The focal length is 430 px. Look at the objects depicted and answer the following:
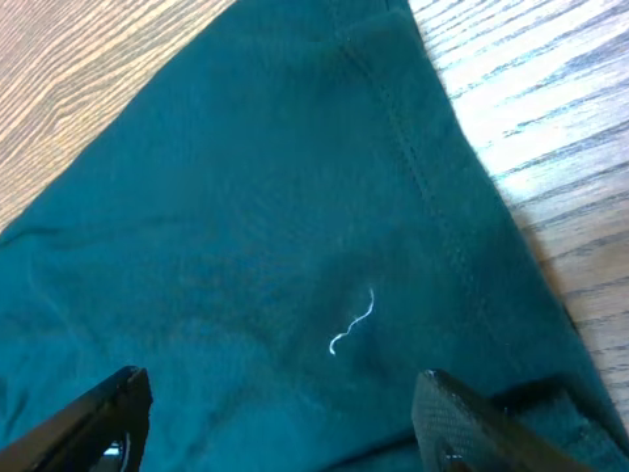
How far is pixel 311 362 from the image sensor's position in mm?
175

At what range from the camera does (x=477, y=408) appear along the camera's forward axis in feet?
0.242

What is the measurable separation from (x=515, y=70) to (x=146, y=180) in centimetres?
16.3

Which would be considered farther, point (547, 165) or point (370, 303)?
point (370, 303)

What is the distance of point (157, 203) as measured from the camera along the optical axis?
204mm

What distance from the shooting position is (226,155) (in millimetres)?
186

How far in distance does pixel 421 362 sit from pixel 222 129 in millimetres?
126

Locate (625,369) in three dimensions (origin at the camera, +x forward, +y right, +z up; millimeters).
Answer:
(133, 92, -39)

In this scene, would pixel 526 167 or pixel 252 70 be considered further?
pixel 252 70

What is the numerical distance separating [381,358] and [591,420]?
6.6 cm

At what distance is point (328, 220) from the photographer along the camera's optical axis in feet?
0.553

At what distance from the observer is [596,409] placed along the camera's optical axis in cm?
13.6

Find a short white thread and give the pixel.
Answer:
(357, 320)

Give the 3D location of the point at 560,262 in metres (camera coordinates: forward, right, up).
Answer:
(0.138, 0.076, -0.008)

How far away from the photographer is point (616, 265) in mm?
132

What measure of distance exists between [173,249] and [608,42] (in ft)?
0.596

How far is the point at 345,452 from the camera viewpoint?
172 mm

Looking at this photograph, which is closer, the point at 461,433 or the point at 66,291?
the point at 461,433

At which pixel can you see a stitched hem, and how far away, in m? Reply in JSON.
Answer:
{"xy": [422, 157], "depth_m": 0.152}
